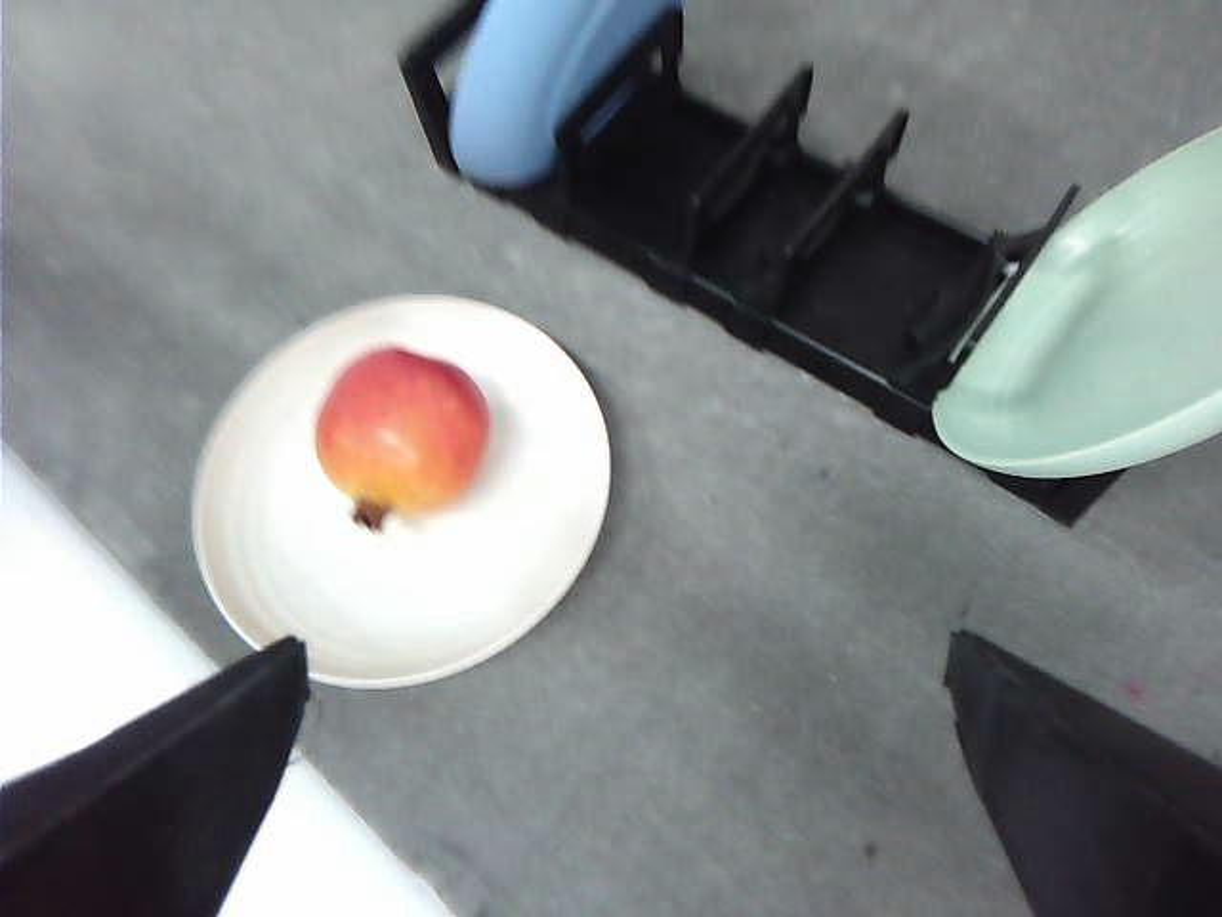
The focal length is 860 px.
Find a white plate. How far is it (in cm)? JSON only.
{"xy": [409, 602], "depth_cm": 41.5}
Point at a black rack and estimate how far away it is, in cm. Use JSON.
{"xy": [749, 211], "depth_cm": 48.3}
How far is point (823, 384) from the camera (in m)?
0.448
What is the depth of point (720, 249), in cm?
47.3
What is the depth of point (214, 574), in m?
0.405
